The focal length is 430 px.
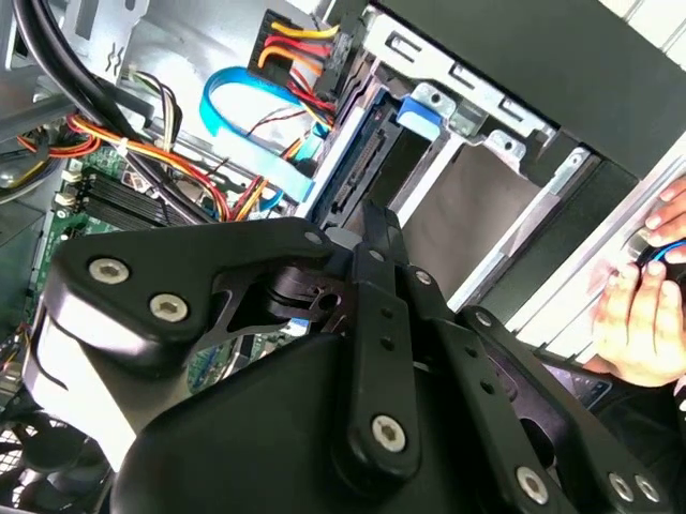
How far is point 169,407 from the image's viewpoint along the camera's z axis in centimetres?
6.8

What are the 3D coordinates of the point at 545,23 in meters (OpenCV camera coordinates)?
(0.064, -0.073, 0.133)

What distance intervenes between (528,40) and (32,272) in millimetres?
408

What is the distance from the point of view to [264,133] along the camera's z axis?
1.044 ft

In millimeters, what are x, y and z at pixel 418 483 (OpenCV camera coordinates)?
(12, 37, 67)

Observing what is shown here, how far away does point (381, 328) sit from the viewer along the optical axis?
0.087 m

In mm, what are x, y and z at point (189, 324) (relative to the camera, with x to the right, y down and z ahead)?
(-25, 12, 70)

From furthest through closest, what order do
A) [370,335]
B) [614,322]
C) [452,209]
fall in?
1. [614,322]
2. [452,209]
3. [370,335]

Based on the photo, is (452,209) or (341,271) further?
(452,209)

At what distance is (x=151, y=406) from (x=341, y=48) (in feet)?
0.358

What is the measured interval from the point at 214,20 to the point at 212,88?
0.155 m

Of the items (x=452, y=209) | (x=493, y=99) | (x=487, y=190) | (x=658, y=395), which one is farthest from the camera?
(x=658, y=395)

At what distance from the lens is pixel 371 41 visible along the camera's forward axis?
137 millimetres

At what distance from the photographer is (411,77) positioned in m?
0.157

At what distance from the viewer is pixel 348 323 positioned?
9.2cm

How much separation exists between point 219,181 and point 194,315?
0.907 feet

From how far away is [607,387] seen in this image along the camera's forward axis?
0.456 metres

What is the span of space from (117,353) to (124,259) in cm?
1.7

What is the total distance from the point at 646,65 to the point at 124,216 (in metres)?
0.330

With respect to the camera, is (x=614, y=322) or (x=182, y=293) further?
(x=614, y=322)

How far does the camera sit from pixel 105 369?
6.8 centimetres

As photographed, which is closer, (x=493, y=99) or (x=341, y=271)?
(x=341, y=271)

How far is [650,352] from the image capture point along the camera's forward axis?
1.208ft
